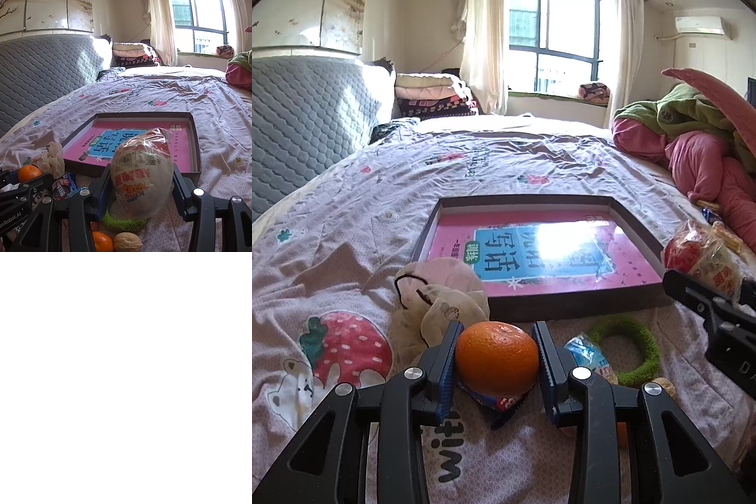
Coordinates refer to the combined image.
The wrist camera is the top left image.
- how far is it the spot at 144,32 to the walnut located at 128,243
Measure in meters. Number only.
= 2.976
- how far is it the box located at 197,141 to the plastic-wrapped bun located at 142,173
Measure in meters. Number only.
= 0.190
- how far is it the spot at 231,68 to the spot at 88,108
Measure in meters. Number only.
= 0.966
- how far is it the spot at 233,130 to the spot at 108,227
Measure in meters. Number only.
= 0.377
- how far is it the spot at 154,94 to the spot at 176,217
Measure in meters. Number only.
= 0.545
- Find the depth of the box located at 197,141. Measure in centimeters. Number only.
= 22.5
